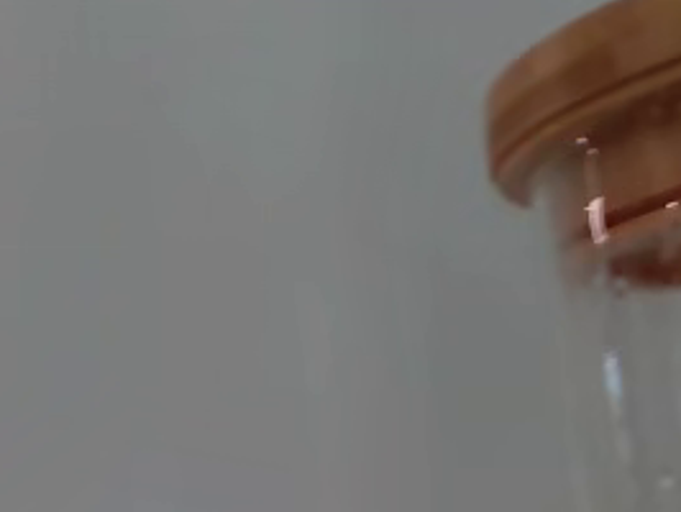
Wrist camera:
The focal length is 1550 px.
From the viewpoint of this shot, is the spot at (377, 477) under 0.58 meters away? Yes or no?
yes

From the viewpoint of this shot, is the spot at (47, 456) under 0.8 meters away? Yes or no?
yes

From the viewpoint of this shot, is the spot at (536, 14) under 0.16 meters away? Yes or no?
no

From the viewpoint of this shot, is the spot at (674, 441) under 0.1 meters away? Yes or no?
no

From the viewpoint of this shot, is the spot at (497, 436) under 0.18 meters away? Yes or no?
no

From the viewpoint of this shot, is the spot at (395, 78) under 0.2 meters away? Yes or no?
no

